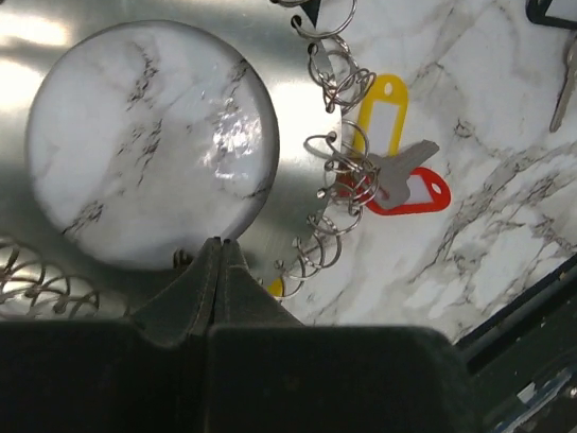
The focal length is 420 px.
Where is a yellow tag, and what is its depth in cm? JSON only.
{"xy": [389, 90], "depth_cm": 17.7}
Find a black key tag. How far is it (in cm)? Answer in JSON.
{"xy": [552, 3], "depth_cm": 19.8}
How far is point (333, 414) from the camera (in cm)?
2.9
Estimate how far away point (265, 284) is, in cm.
17.4
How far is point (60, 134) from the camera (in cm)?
13.4
